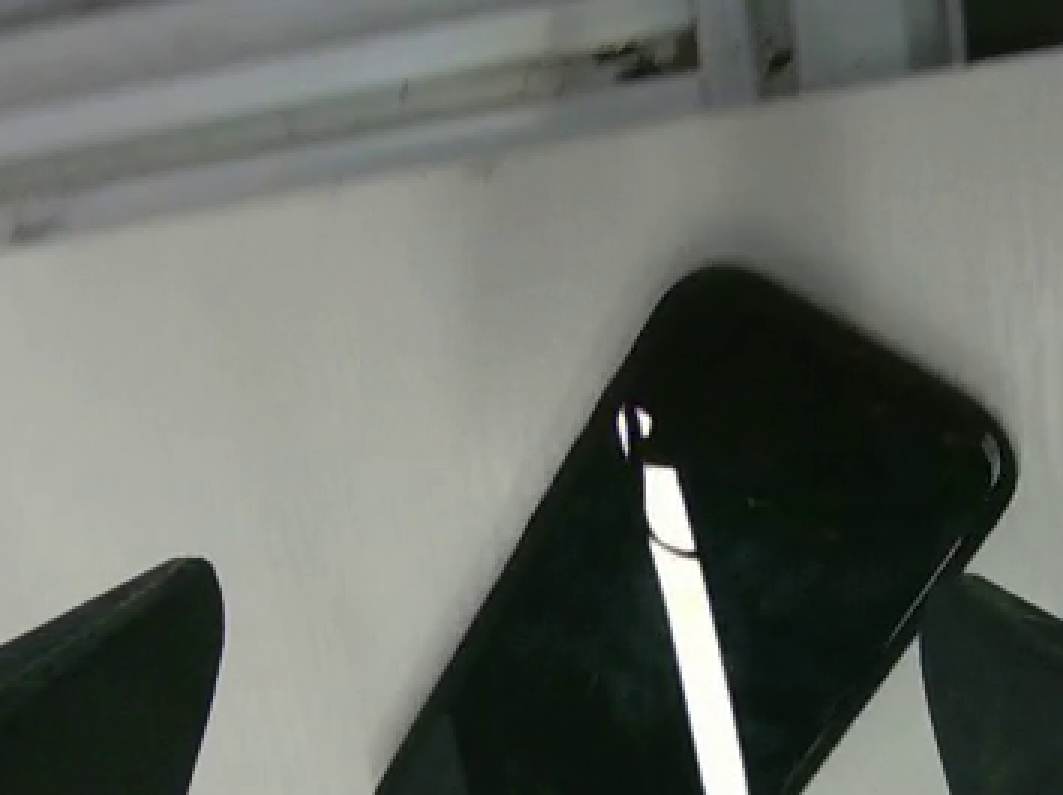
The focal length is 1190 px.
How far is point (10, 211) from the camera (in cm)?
26.1
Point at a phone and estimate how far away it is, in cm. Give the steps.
Pixel: (695, 619)
Edge pixels: (527, 532), (844, 727)
Size in the image = √((844 − 527)² + (727 − 532)²) = 372 px
True size ≈ 7.5 cm
Depth = focal length × true size / size in the image = 1190 × 7.5 / 372 = 24.0 cm
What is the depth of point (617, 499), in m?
0.237
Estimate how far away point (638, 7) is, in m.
0.231
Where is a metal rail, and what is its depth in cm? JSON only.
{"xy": [391, 58], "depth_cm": 24.1}
